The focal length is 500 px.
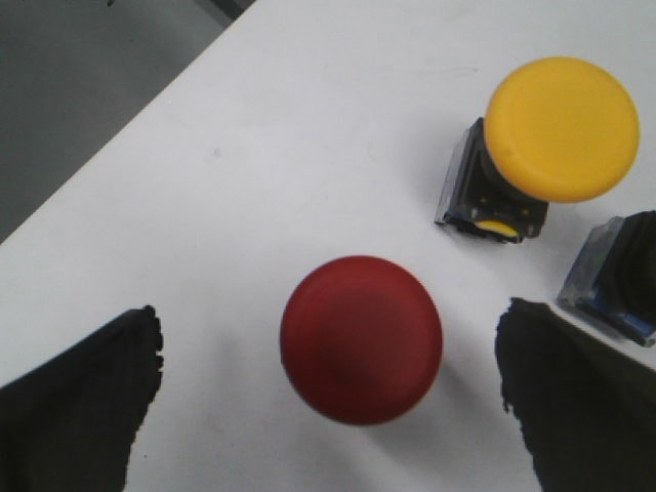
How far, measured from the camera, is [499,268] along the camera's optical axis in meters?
0.194

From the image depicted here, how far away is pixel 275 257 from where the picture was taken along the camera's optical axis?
194 mm

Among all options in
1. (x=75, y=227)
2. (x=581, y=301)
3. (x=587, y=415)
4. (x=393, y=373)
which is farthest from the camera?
(x=75, y=227)

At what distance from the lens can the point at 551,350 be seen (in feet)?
0.291

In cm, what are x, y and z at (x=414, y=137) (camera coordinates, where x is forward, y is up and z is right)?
(20.4, 3.5, 3.5)

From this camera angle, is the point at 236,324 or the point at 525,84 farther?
the point at 236,324

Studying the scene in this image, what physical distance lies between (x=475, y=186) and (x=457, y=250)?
0.134 ft

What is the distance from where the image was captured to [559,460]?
8.6cm

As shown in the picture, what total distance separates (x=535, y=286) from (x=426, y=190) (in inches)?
2.17

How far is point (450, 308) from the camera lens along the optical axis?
191mm

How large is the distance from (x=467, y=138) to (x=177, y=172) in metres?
0.112

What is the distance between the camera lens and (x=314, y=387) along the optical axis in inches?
4.52

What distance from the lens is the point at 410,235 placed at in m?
0.196

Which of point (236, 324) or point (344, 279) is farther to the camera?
point (236, 324)

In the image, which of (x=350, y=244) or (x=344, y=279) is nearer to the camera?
(x=344, y=279)

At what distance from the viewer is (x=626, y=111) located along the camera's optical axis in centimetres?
12.7

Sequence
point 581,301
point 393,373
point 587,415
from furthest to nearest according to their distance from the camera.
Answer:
1. point 581,301
2. point 393,373
3. point 587,415

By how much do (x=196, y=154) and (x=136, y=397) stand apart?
0.125 meters

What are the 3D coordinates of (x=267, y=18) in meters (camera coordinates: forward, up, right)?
(0.215, 0.087, -0.026)

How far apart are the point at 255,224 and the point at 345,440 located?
8.6 cm

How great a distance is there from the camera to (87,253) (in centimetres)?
19.4

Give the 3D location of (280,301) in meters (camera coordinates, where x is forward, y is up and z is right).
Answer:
(0.191, -0.030, -0.018)

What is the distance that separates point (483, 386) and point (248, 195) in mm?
114
